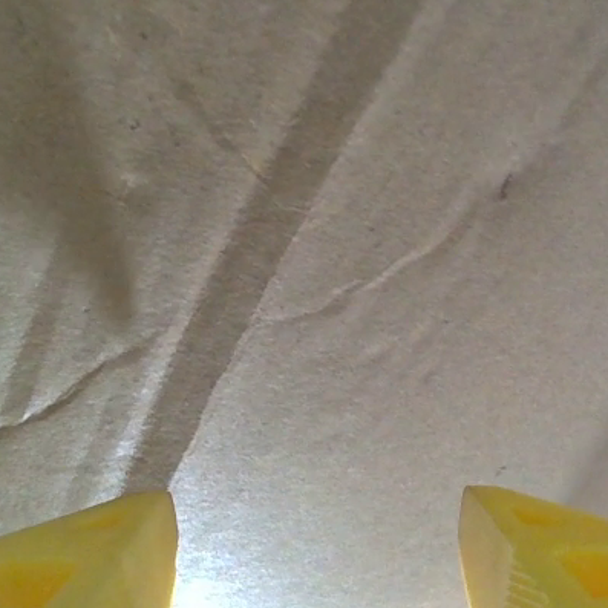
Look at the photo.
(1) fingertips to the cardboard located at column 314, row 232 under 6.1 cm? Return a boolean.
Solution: true
